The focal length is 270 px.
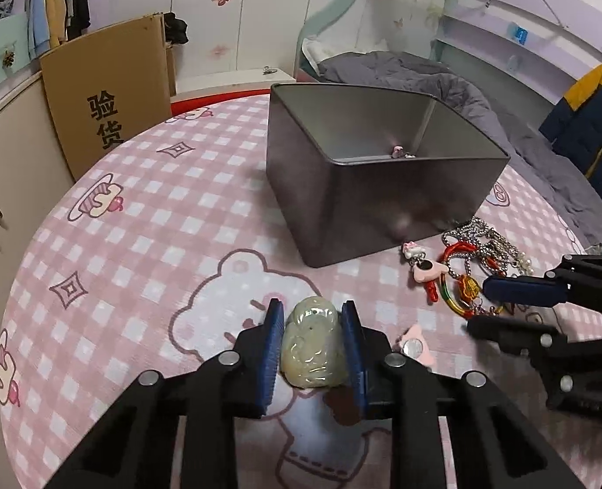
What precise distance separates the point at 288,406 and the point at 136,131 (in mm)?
1018

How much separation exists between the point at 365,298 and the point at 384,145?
145 millimetres

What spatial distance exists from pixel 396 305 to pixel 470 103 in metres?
1.043

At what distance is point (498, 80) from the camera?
1204mm

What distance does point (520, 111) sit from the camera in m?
1.143

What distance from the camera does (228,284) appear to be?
0.135 meters

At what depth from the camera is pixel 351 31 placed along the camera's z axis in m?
1.337

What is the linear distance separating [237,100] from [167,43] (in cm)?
108.7

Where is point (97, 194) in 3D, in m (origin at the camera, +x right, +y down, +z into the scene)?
(-0.160, -0.038, 0.164)

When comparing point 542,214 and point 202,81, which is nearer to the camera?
point 542,214

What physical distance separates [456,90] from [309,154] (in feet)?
3.739

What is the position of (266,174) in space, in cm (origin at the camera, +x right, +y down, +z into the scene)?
(-2.5, -5.0, 19.0)

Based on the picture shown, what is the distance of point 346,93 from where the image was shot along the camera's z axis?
0.164 meters

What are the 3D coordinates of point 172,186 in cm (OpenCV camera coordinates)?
(-9.3, -4.1, 17.7)

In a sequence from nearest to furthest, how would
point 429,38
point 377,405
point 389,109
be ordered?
point 377,405 < point 389,109 < point 429,38

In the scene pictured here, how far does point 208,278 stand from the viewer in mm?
135

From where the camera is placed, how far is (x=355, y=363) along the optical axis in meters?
0.080

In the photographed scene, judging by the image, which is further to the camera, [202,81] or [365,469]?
[202,81]

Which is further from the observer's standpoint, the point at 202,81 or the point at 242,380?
the point at 202,81

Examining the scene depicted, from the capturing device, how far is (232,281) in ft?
0.447

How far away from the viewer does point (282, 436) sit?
9.1 centimetres

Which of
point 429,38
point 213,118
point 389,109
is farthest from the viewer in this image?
point 429,38

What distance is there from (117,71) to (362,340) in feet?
3.192
